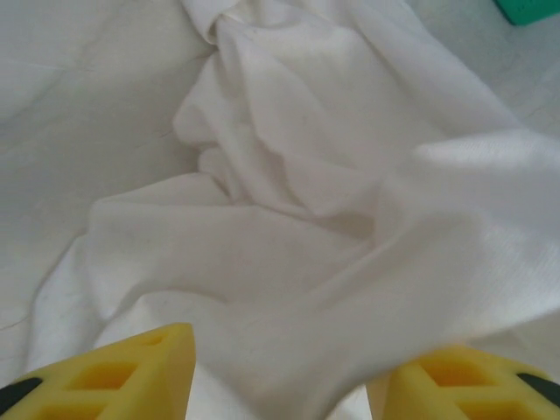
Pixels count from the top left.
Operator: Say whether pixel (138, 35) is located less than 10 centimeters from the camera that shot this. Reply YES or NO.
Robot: NO
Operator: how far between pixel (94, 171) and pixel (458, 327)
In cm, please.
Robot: My estimate is 22.6 centimeters.
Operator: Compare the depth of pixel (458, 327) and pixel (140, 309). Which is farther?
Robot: Farther: pixel (140, 309)
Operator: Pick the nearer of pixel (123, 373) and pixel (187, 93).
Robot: It's pixel (123, 373).
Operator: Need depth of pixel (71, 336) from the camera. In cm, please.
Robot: About 20.7 centimeters from the camera.
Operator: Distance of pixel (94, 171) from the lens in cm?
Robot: I'd estimate 22.5 centimeters.
